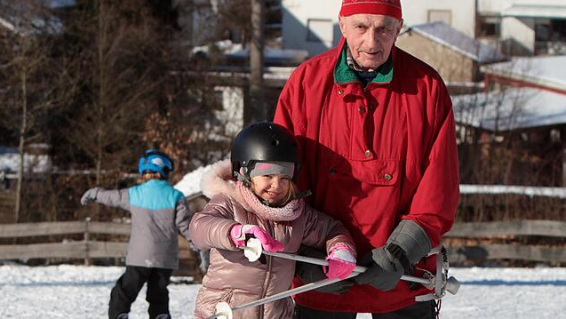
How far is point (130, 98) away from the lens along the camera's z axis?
71.3ft

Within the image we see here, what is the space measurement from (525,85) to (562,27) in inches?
668

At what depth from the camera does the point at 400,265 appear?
3.52m

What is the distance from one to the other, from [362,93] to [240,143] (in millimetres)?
504

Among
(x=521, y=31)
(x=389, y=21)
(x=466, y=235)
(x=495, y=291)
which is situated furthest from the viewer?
(x=521, y=31)

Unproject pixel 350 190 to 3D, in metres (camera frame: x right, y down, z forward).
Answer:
(0.24, 0.11, 3.70)

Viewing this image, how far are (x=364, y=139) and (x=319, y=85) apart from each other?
27 centimetres

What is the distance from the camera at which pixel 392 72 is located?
369 centimetres

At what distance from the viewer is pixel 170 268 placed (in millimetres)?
8032

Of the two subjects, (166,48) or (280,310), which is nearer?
(280,310)

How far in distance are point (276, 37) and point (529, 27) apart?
10.5m

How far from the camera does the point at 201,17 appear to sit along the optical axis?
28.2 meters

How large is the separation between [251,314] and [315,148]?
65cm

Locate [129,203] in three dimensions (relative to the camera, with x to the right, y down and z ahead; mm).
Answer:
(-1248, 353, 8328)

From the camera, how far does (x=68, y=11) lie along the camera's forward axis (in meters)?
25.7

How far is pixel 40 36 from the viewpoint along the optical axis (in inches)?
902

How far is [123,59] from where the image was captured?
22.4 meters

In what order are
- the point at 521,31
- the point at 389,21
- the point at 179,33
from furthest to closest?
1. the point at 521,31
2. the point at 179,33
3. the point at 389,21

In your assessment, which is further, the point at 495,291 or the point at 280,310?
the point at 495,291

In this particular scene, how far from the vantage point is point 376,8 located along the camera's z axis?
364 centimetres

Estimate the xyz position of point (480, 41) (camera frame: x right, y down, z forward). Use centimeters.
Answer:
(630, -378, 3294)

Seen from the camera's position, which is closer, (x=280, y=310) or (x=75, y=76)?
(x=280, y=310)

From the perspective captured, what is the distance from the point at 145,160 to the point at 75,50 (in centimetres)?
1531
